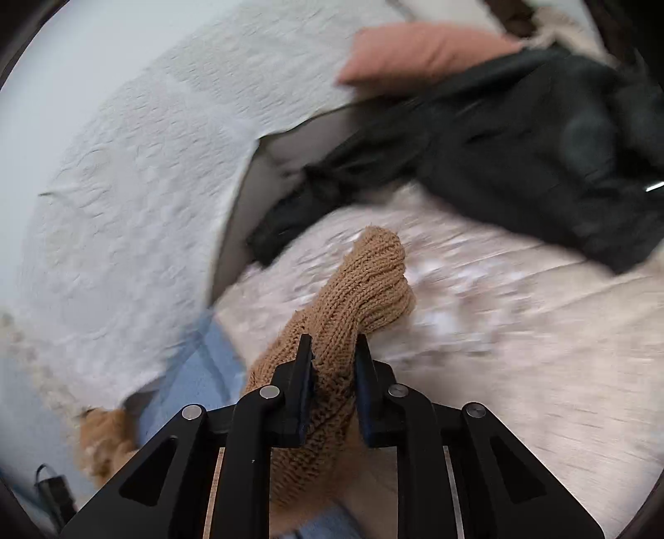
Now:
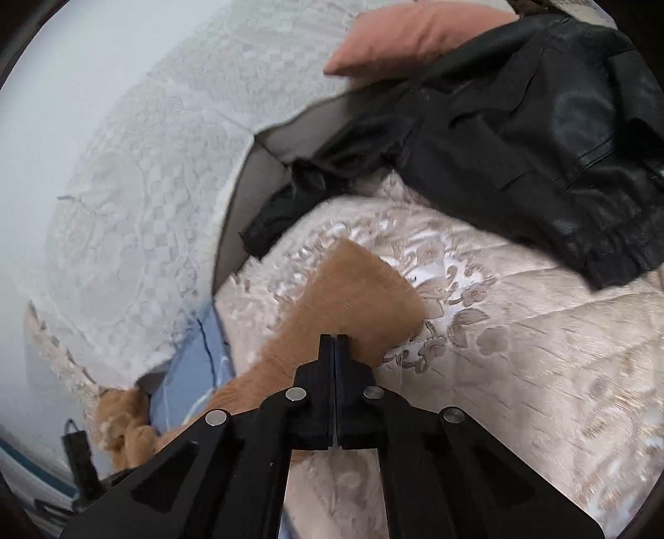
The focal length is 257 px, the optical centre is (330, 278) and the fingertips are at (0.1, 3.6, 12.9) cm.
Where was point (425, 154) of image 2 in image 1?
[449, 168]
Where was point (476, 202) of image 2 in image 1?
[507, 211]
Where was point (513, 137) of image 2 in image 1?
[533, 155]
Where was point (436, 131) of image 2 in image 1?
[457, 146]
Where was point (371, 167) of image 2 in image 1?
[388, 178]
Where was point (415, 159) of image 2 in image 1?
[439, 171]
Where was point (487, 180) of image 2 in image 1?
[514, 192]
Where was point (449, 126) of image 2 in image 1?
[468, 142]
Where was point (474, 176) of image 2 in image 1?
[502, 188]
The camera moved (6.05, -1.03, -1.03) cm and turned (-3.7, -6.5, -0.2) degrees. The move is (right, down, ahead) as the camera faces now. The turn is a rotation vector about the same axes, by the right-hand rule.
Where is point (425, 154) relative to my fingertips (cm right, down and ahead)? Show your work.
Match in image 1: (449, 168)
Lens distortion: too large to triangulate
Estimated depth ~ 23.6 cm
Right of the camera ~ 10.0 cm
Down from the camera ~ -13.1 cm
From the fingertips = (right, down, depth) - fingertips = (10.0, -13.1, 23.6) - (0.1, 3.6, 12.9) = (9.9, -16.7, 10.7) cm
Would the fingertips close on that exact spot? no
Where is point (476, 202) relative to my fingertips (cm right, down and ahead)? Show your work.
Match in image 1: (507, 211)
Lens distortion: too large to triangulate
Estimated depth ~ 16.5 cm
Right of the camera ~ 11.0 cm
Down from the camera ~ -5.8 cm
From the fingertips = (right, down, depth) - fingertips = (11.0, -5.8, 16.5) - (0.1, 3.6, 12.9) = (10.9, -9.4, 3.6) cm
Would the fingertips close on that exact spot? no
